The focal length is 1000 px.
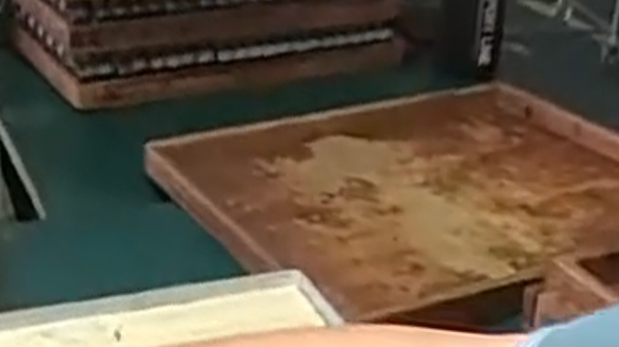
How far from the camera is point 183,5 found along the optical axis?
1.217 m

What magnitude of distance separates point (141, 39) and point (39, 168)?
10.18 inches

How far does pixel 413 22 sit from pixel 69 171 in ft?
1.877

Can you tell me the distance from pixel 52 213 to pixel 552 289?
0.504 metres

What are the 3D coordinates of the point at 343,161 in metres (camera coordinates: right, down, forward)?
(0.036, -0.013, 1.081)

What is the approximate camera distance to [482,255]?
92.8 centimetres

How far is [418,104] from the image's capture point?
117.4cm

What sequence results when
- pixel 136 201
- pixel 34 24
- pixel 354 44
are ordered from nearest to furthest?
pixel 136 201 → pixel 34 24 → pixel 354 44

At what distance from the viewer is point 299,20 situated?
52.36 inches

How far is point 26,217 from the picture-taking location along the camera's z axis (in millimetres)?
990

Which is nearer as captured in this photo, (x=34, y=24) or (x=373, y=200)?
(x=373, y=200)

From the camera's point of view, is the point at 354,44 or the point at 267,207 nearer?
the point at 267,207

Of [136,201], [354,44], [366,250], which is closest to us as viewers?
[366,250]

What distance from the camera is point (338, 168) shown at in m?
1.068

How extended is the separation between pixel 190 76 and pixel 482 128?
357mm

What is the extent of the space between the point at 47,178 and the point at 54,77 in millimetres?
241

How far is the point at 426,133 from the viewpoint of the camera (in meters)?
1.153

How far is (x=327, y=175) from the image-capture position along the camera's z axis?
105.2 centimetres

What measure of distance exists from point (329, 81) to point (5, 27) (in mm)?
471

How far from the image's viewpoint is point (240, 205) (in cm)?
96.1

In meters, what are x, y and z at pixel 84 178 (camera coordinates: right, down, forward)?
(-0.233, 0.006, 1.025)

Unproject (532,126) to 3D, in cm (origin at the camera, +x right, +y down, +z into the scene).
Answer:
(26.1, -5.6, 120.4)
